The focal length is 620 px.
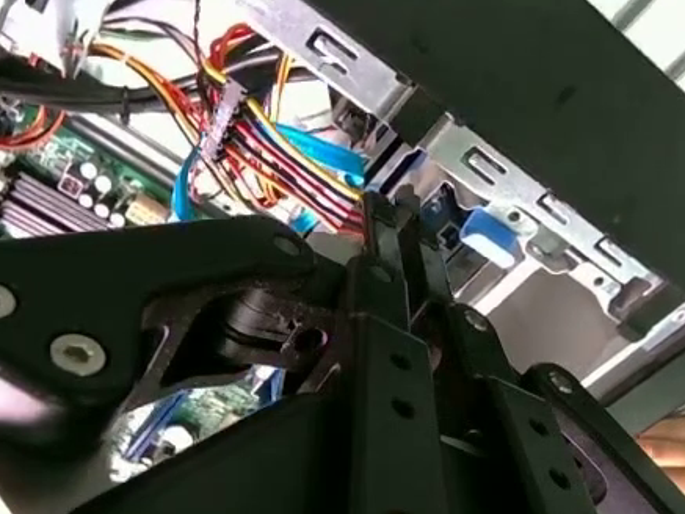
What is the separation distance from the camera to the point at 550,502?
0.256 feet

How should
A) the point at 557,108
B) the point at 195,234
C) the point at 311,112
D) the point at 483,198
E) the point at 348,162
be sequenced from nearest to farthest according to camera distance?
the point at 195,234
the point at 557,108
the point at 483,198
the point at 348,162
the point at 311,112

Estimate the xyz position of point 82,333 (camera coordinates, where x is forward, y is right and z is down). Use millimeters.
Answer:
(73, -31, 9)

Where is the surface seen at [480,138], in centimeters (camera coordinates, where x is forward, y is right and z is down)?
(15.5, 3.4, -2.9)

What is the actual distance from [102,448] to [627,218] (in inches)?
5.48

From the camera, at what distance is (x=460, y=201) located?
18.1 centimetres

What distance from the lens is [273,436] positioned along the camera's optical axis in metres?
0.078

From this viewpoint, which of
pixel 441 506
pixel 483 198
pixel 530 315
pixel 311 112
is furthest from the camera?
pixel 311 112

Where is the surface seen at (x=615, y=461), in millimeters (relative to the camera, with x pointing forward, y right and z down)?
(104, 47, 35)

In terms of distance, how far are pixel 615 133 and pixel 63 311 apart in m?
0.129

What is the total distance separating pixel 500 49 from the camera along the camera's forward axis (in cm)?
13.9

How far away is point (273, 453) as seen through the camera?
0.076 meters

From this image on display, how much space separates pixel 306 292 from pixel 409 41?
0.209ft

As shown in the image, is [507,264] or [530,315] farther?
[530,315]

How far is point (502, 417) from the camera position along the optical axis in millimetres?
93

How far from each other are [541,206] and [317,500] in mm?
115

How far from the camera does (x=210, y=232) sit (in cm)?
10.5

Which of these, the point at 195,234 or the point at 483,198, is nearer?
the point at 195,234

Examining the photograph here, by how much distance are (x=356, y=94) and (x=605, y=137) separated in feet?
0.200

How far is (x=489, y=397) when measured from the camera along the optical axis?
9.9cm

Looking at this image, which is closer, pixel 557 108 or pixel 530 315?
pixel 557 108

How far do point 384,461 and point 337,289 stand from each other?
0.051m

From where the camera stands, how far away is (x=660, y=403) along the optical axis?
0.635 ft
